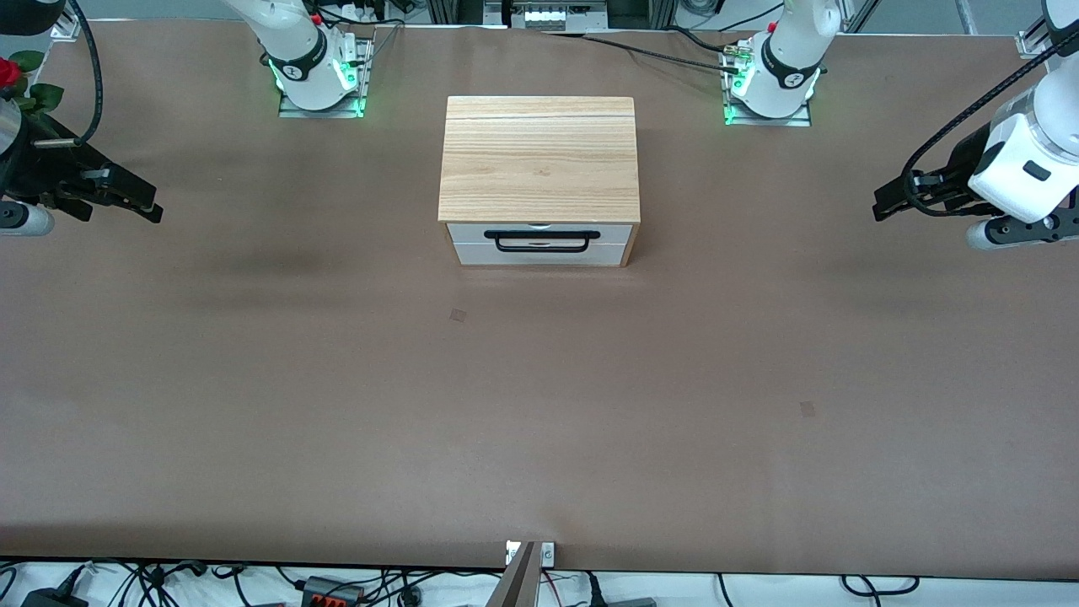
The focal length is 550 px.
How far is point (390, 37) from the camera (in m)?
1.337
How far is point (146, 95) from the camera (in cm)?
128.8
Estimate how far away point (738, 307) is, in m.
1.114
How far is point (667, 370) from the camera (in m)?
1.073
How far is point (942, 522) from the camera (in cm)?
98.1
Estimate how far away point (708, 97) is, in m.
1.282
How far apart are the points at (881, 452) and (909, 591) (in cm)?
23.2
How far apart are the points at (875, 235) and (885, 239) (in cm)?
2.2
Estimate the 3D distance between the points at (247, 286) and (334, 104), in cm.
46.7
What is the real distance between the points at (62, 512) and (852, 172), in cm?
169.9
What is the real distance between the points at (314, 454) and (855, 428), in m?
1.014
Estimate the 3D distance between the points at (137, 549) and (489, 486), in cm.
62.6
